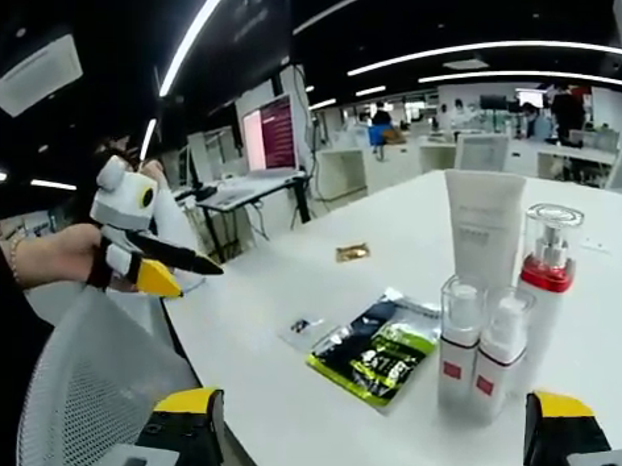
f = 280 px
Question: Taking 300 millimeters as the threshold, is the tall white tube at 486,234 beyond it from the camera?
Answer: no

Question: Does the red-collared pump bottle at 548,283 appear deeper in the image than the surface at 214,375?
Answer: no

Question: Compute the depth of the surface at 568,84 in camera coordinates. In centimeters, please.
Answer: 285.0 centimeters

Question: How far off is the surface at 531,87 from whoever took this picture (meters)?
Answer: 3.451 meters

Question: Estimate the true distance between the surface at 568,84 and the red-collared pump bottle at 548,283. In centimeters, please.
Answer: 587.3 centimeters

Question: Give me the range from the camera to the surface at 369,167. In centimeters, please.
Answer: 317.2 centimeters

